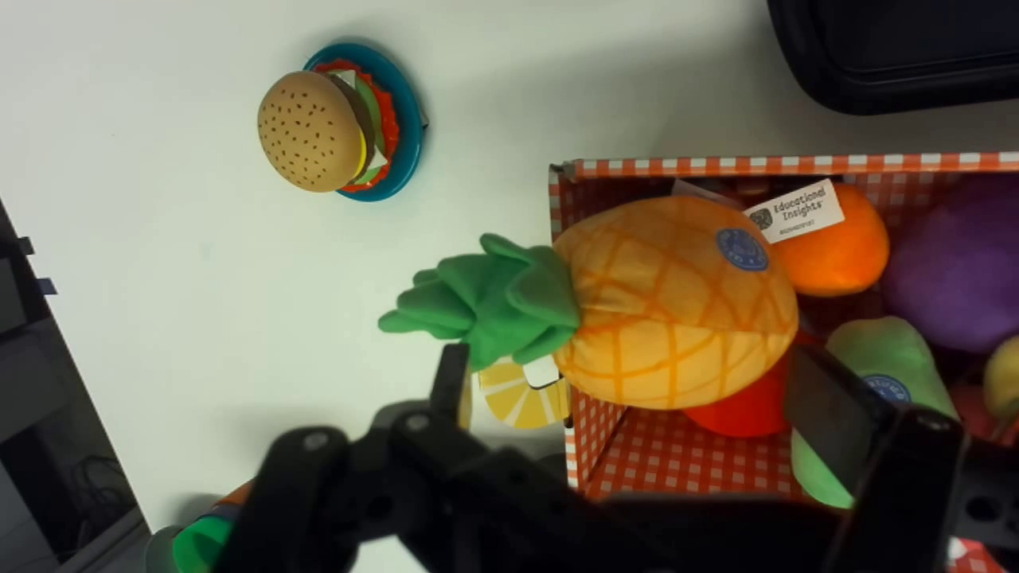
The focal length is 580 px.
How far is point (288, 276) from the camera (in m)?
0.451
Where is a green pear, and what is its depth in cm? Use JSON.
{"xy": [884, 366], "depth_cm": 25.8}
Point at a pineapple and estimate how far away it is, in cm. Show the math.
Location: (677, 294)
Opposite edges: (568, 229), (607, 400)
Size in pixels = √((607 − 568)² + (400 − 229)²) = 175 px
True size ≈ 6.5 cm
Depth = focal length × true size ÷ size in pixels = 580 × 6.5 ÷ 175 = 21.5 cm
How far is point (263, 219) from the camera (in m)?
0.438
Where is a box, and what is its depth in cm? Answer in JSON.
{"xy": [716, 166], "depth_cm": 22.2}
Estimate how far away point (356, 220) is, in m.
0.408
